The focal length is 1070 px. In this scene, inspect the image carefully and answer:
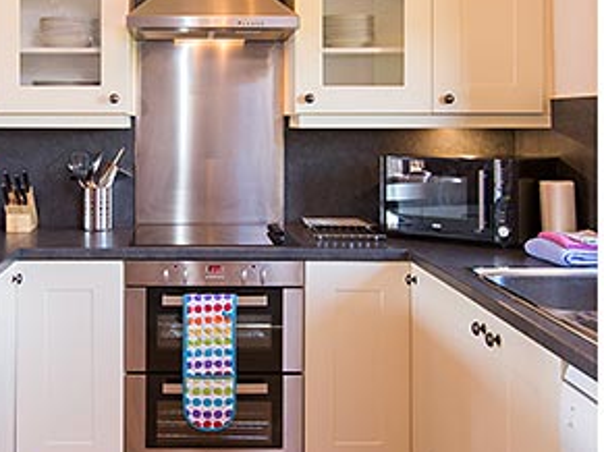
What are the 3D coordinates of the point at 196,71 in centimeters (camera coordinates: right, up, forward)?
(-42, 62, 425)

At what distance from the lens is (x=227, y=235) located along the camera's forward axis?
3.96 meters

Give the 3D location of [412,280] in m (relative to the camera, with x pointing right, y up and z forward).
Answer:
(0.36, -0.18, 3.60)

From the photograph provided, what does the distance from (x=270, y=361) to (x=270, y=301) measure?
0.68ft

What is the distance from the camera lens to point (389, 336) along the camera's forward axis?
365cm

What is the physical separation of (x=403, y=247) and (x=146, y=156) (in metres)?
1.19

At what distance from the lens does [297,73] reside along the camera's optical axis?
155 inches

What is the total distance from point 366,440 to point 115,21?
173cm

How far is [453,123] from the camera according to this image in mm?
4015

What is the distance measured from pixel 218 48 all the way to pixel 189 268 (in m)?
1.11

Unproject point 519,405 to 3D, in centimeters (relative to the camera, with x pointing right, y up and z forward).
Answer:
(47, -40, 242)

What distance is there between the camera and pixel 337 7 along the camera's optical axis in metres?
3.96

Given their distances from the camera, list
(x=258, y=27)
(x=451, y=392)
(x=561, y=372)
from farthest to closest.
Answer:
1. (x=258, y=27)
2. (x=451, y=392)
3. (x=561, y=372)

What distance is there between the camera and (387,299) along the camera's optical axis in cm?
364

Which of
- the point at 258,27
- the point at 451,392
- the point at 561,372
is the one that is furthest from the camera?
the point at 258,27

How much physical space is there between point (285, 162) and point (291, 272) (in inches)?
33.0

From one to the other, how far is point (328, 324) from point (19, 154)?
1466mm

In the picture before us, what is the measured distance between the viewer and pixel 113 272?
3.52 m

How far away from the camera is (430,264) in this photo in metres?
3.32

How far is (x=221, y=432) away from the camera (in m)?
3.60

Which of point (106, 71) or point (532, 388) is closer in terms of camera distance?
point (532, 388)

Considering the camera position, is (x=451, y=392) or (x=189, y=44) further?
(x=189, y=44)

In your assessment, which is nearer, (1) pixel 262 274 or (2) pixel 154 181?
(1) pixel 262 274
